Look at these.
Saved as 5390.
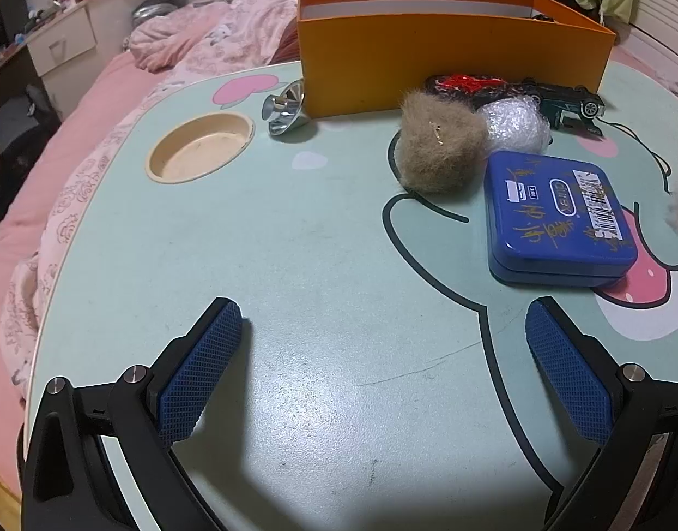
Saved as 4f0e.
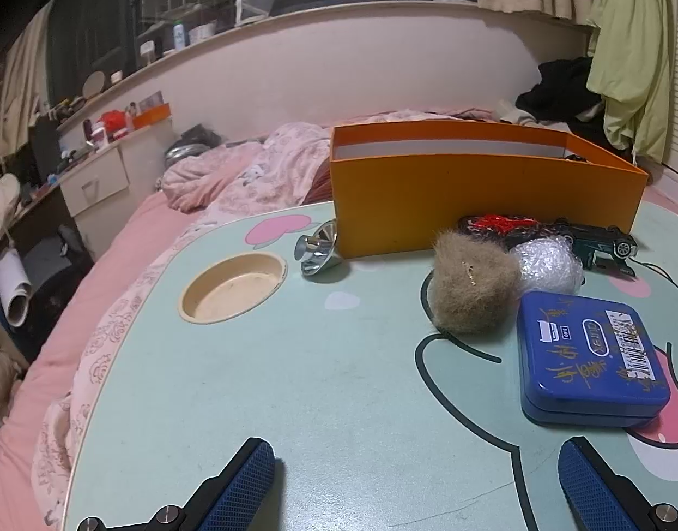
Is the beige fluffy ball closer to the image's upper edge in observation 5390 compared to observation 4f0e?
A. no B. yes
B. yes
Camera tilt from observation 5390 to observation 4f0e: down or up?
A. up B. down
A. up
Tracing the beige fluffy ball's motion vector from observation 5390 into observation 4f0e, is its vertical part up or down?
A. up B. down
B. down
